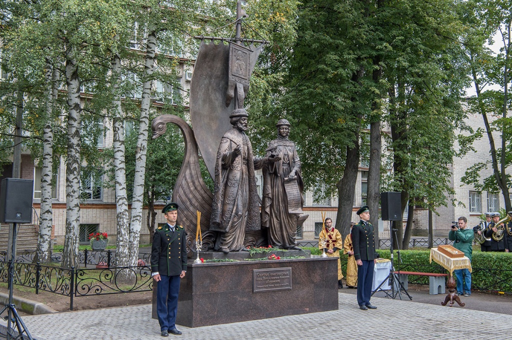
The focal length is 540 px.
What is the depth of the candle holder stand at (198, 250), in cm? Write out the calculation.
Opposite edges: (198, 239), (198, 264)
Actual size ≈ 39.3 cm
Apparent size = 264 - 239 = 25 px
Depth = focal length · actual size / apparent size = 540 · 39.3 / 25 = 848.9 cm
